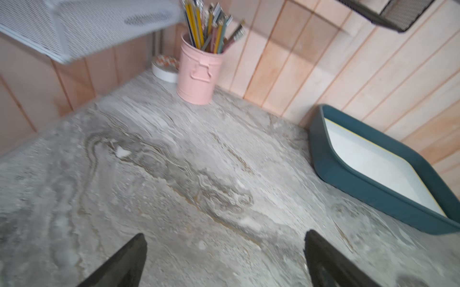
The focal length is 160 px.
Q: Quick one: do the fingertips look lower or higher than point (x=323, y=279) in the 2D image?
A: higher
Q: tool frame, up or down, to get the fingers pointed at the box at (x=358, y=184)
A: down
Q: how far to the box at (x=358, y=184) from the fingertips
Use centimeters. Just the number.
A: 34.6
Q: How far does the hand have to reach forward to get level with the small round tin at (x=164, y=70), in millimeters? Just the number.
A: 367
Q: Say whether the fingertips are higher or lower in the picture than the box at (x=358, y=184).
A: lower
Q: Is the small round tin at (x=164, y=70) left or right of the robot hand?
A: left
